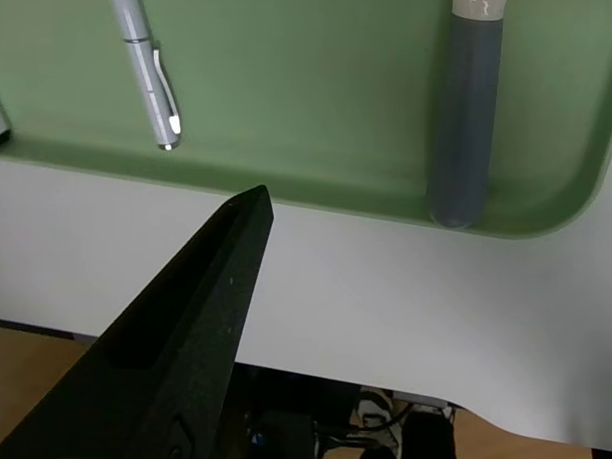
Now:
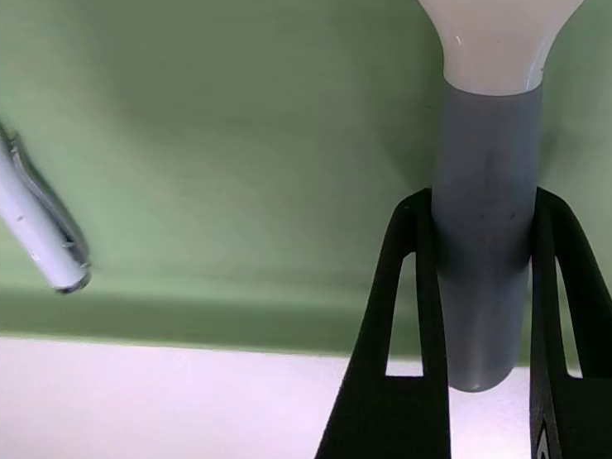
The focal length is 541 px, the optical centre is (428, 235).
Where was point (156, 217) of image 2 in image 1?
[225, 104]
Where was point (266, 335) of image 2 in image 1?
[280, 193]
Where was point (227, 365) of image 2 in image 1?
hidden
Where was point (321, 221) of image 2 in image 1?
[320, 113]
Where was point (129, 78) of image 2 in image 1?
[223, 13]
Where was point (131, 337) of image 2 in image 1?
[197, 186]
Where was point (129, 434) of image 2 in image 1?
hidden
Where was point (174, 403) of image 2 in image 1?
hidden
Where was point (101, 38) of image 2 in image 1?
out of view
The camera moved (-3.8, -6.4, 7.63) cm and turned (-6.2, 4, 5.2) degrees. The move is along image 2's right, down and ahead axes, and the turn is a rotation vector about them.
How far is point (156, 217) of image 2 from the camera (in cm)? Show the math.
Match in image 1: (225, 104)
Lens distortion: small
With the camera's turn undone = (225, 104) rotated by (6.2, -4, -5.2) degrees = (159, 57)
Shift in y = 57 - 217 = -160 px
Pixels from centre = 57 - 235 = -178 px
Depth = (focal length × move down - pixels from centre × move ahead) / shift = (541 × (-6.4) - (-178) × 7.63) / (-160) = (-3462.4 - (-1358.14)) / (-160) = -2104.26 / (-160) = 13.2 cm
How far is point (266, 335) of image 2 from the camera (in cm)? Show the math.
Match in image 1: (280, 193)
Lens distortion: small
With the camera's turn undone = (280, 193) rotated by (6.2, -4, -5.2) degrees = (230, 148)
Shift in y = 148 - 335 = -187 px
Pixels from centre = 148 - 235 = -87 px
Depth = (focal length × move down - pixels from centre × move ahead) / shift = (541 × (-6.4) - (-87) × 7.63) / (-187) = (-3462.4 - (-663.81)) / (-187) = -2798.59 / (-187) = 15.0 cm
